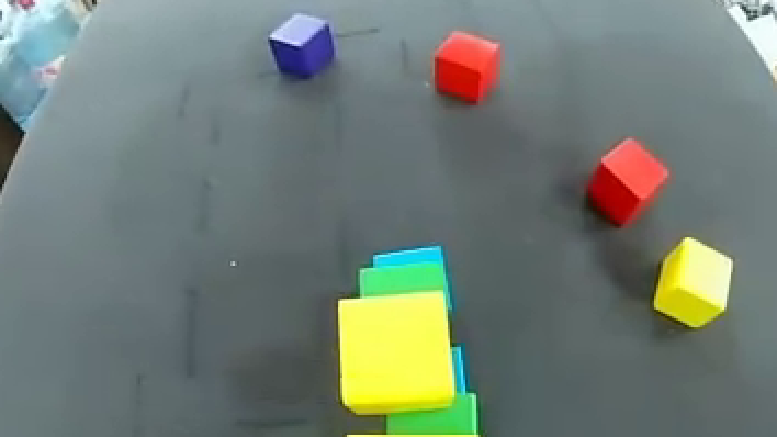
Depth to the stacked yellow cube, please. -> 12.8 cm
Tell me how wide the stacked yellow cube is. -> 3.1 cm
